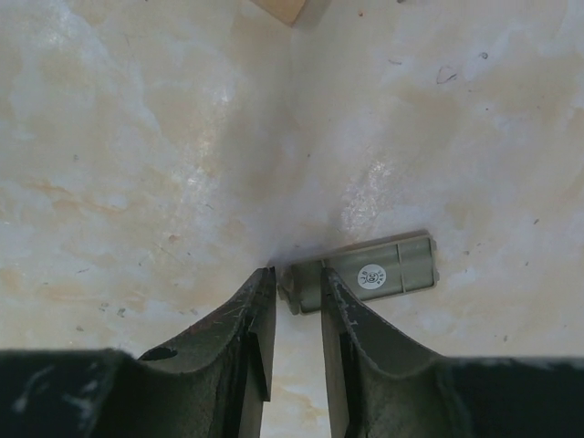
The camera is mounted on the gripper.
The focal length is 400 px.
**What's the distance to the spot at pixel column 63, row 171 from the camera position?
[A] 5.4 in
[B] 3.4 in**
[A] 5.4 in

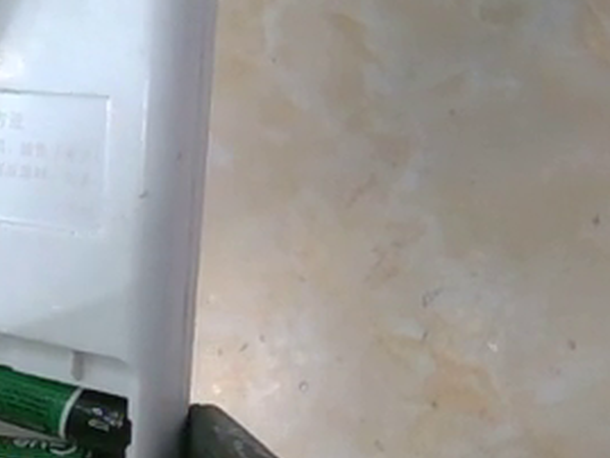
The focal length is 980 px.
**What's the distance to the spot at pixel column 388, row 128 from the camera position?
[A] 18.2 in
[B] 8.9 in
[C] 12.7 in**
[C] 12.7 in

